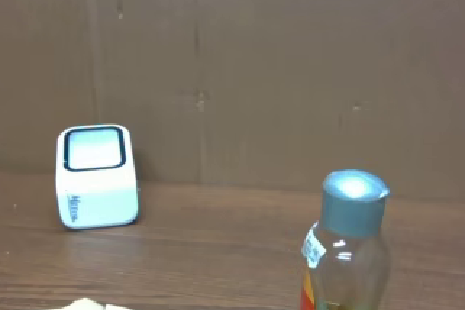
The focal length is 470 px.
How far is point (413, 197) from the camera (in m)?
0.58
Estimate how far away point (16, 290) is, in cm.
44.0
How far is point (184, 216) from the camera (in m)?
0.57
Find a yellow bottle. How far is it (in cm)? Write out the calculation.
Location: (345, 252)
Edge pixels: (301, 293), (379, 301)
Apparent size = sqrt((379 - 301)^2 + (301 - 293)^2) = 78 px
Real size: about 4.1 cm
Distance = focal length * real size / apparent size = 470 * 4.1 / 78 = 24.7 cm
